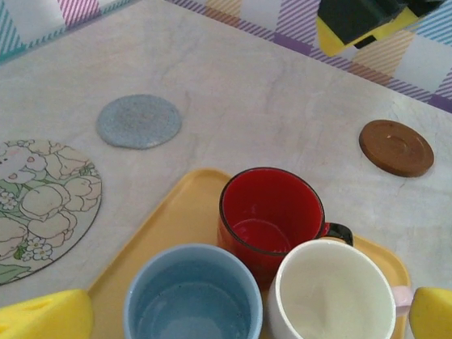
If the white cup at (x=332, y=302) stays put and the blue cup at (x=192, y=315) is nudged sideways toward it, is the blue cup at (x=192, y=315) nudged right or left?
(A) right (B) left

A

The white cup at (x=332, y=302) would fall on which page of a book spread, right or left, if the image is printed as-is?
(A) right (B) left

A

